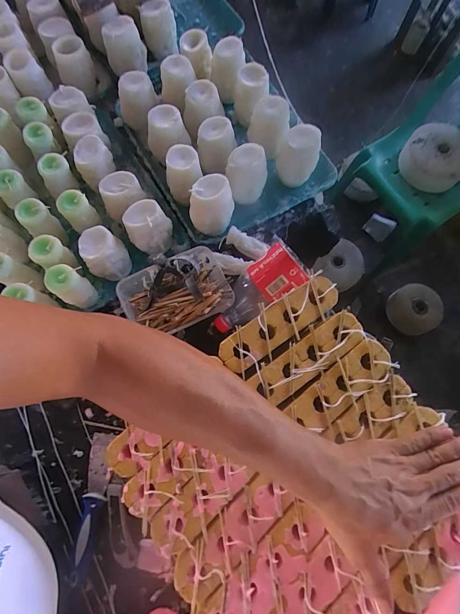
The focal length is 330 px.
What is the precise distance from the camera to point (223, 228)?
0.676 m

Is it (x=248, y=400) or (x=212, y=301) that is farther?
(x=212, y=301)

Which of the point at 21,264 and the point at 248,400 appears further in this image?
the point at 21,264

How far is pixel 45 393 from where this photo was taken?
0.254 meters

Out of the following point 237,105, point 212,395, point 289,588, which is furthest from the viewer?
point 237,105

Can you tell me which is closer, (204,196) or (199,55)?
(204,196)

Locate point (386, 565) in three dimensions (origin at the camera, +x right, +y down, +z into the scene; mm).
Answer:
(163, 269, 347)

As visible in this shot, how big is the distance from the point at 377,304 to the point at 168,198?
42.75 inches

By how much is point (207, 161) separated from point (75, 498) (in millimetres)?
662

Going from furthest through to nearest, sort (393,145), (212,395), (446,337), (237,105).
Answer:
(446,337) → (393,145) → (237,105) → (212,395)

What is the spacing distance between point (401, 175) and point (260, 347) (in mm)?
1026

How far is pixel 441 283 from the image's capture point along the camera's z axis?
1437 mm

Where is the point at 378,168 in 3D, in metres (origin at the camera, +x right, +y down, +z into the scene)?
(0.494, -0.461, 1.104)

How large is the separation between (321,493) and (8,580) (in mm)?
267

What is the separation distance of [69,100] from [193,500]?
2.512ft

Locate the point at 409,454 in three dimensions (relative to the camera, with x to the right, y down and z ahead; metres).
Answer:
(0.186, 0.152, 0.343)

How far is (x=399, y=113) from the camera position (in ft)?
3.813

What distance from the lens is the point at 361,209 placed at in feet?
4.897

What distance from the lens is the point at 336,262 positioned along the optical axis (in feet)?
4.446

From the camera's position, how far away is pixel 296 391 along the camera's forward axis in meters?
0.383

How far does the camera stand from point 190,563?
1.129ft

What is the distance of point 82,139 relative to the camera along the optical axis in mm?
653

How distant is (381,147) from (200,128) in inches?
30.77
